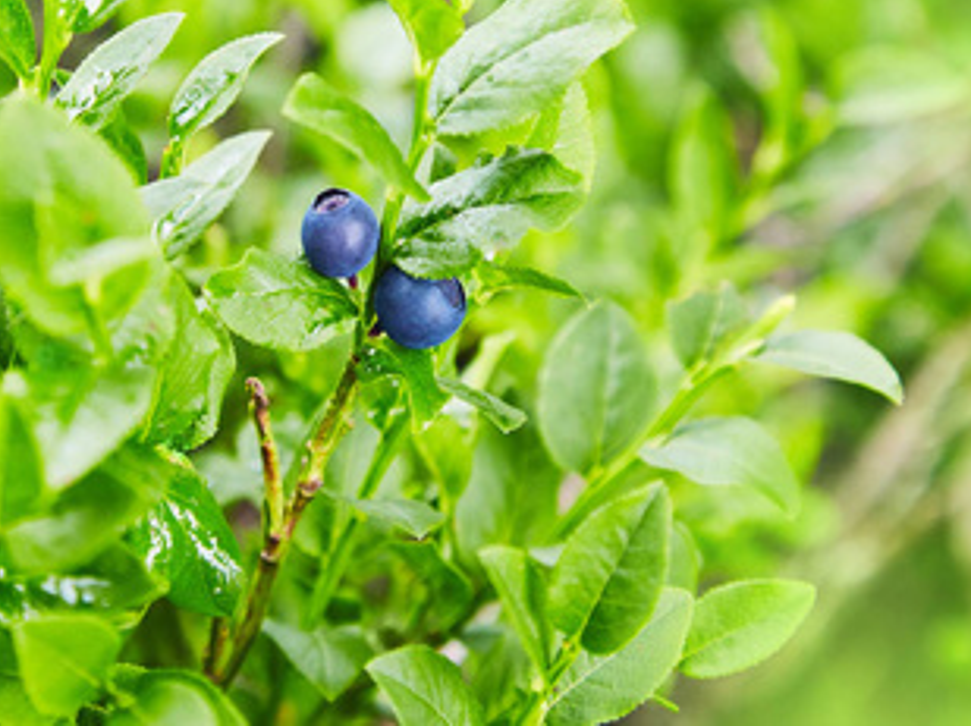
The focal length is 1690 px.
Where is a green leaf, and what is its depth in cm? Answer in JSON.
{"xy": [54, 209], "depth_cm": 12.0}
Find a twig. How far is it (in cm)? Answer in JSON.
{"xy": [281, 535], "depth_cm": 15.5}
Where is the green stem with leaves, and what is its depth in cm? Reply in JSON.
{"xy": [315, 447], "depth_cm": 15.2}
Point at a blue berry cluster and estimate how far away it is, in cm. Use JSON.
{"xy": [394, 290], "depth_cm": 14.3}
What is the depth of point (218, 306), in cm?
13.9
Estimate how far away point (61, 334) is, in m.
0.122
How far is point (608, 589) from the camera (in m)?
0.146
